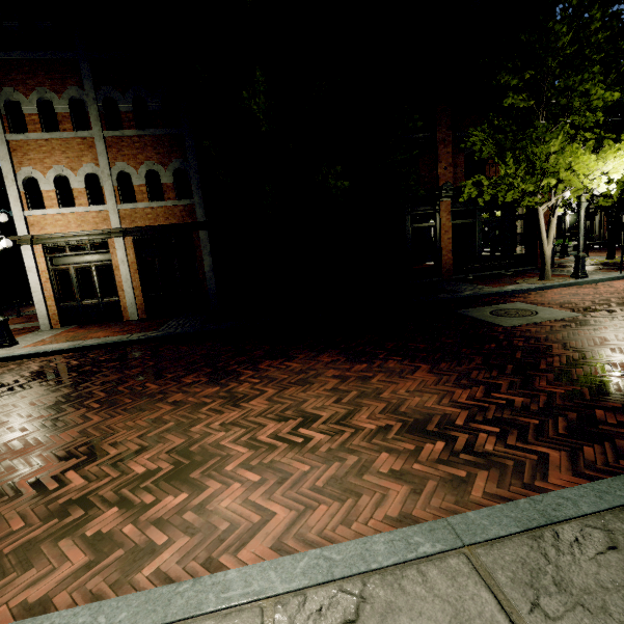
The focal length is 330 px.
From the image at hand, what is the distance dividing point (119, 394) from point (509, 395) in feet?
19.7

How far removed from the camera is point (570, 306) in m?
8.38

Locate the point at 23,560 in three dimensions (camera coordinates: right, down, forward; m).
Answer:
(-2.18, 1.87, 2.60)

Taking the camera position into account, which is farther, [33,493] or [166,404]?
[166,404]

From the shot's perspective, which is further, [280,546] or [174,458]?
[174,458]

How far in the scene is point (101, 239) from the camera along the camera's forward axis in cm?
1232

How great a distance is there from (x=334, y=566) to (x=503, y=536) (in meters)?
1.10

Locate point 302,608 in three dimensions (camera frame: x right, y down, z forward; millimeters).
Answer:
(-48, 1640, 1873)

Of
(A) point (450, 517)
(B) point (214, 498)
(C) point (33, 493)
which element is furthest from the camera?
(C) point (33, 493)

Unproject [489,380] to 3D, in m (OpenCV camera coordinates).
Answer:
(2.55, 0.98, 4.72)

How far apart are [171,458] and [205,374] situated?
2648mm

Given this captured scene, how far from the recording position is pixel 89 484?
341cm

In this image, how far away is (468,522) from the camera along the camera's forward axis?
2273 millimetres

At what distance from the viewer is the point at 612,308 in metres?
7.77

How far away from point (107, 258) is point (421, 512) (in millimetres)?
13658

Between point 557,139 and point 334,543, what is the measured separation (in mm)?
11695

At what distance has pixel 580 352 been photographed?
5.38 meters

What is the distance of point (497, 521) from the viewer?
7.40ft

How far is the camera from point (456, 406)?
4116 mm

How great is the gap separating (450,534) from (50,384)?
294 inches

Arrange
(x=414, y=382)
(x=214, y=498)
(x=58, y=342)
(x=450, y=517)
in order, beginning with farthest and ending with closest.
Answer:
(x=58, y=342)
(x=414, y=382)
(x=214, y=498)
(x=450, y=517)

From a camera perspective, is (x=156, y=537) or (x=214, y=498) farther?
(x=214, y=498)

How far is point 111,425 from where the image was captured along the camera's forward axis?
15.2 feet
